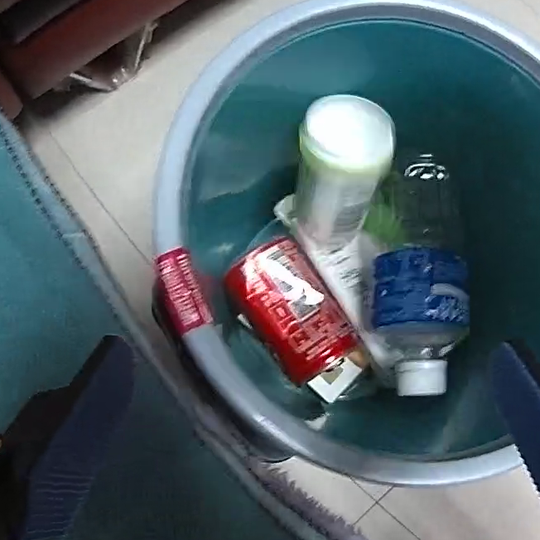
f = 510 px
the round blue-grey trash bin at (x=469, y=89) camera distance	28.0 cm.
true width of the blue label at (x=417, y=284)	5.8 cm.
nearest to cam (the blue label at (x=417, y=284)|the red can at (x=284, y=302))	The blue label.
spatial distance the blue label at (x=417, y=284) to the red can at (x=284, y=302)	10.4 cm.
